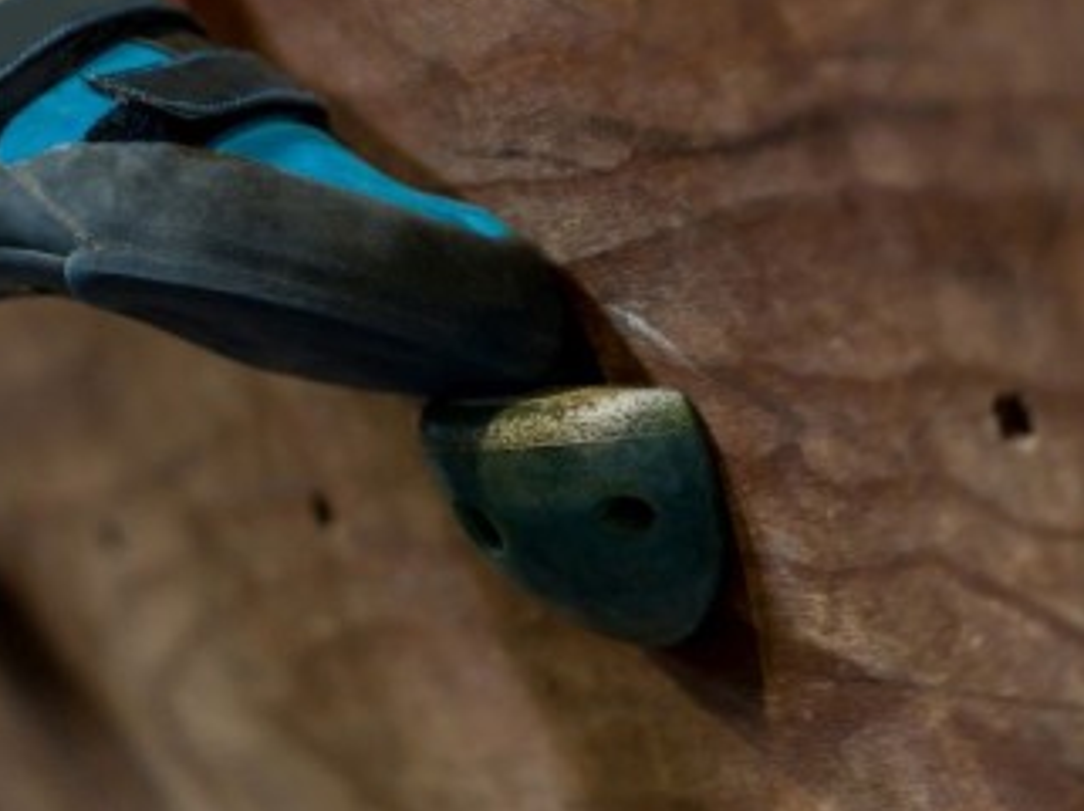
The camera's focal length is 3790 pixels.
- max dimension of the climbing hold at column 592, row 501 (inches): 3.5
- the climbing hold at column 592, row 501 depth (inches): 39.6
